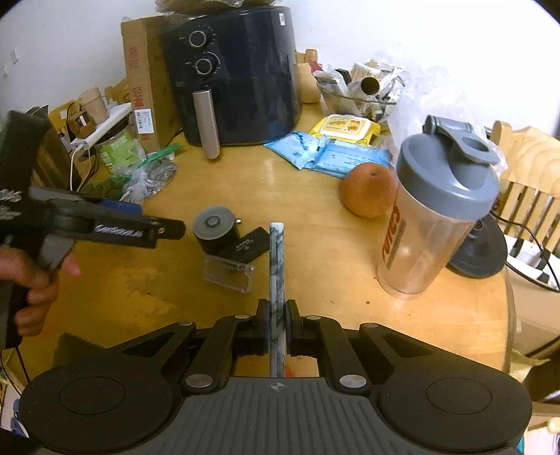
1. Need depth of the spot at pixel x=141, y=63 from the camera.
36.5 cm
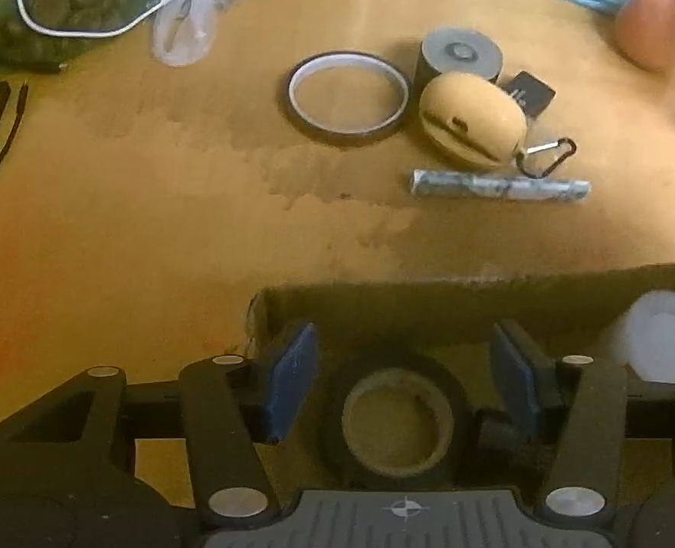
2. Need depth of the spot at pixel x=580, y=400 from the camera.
8.5 cm
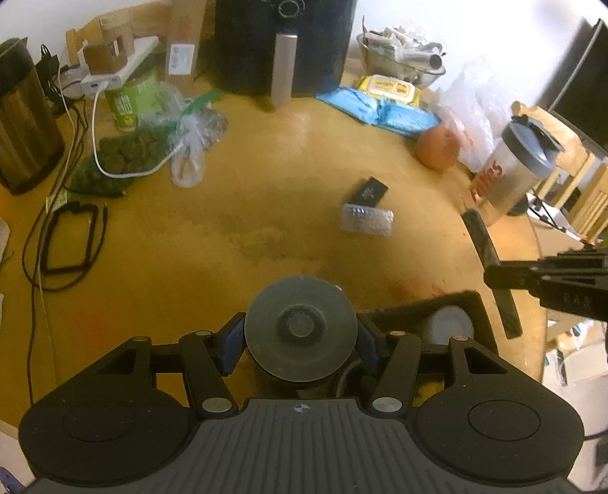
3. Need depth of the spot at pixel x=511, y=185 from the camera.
31.4 cm
